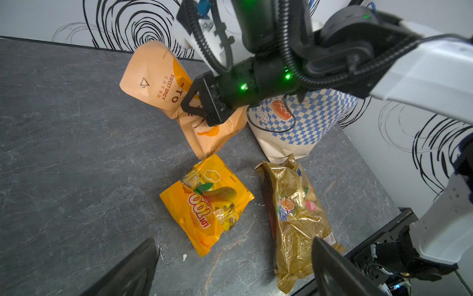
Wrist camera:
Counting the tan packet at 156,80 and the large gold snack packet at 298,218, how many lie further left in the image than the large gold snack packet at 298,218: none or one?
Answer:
one
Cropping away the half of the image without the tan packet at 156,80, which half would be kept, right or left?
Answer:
left
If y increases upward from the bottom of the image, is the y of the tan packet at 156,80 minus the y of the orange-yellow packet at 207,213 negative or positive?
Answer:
positive
